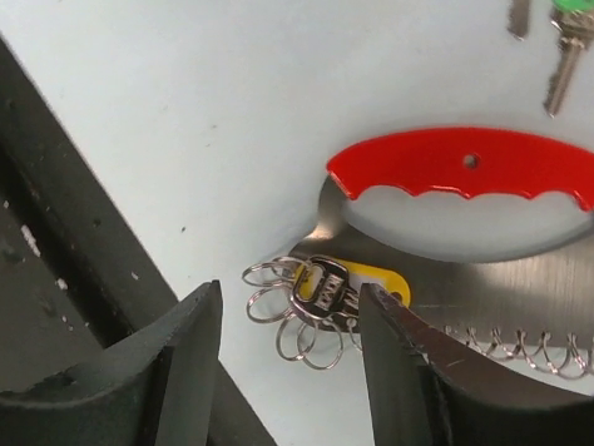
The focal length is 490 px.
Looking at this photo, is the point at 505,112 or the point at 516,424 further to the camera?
the point at 505,112

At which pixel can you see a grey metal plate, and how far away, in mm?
(540, 280), 209 mm

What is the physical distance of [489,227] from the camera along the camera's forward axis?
0.685 ft

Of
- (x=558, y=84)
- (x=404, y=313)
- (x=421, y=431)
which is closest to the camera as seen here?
(x=421, y=431)

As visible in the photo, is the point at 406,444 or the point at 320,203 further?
the point at 320,203

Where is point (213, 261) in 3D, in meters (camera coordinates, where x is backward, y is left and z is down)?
(-0.220, 0.037, 0.017)

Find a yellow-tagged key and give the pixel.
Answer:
(370, 280)

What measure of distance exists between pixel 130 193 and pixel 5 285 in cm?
7.5

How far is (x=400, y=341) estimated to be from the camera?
0.10 meters

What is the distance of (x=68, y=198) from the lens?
225 mm

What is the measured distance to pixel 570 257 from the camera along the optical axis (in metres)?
0.21

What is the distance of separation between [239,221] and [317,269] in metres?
0.04

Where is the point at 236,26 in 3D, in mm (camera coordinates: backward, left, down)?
(-211, 26, -84)

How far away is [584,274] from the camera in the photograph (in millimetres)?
207

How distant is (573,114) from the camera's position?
7.98 inches

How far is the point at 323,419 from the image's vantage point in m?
0.22

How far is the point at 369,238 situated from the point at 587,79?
0.11 m

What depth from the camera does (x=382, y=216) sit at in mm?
212

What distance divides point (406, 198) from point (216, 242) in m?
0.09
